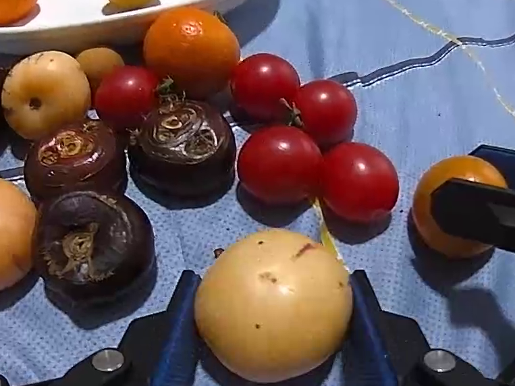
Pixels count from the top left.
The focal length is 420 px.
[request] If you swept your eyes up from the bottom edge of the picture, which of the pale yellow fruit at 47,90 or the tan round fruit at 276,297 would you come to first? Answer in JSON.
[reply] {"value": "the tan round fruit"}
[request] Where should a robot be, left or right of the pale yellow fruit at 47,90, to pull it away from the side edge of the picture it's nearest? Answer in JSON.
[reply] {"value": "right"}
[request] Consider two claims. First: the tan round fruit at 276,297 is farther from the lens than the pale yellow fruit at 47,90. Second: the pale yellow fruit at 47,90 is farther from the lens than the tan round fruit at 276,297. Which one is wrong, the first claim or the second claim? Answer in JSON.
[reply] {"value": "the first claim"}
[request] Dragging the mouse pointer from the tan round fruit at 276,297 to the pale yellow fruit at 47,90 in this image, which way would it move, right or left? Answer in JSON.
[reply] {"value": "left"}
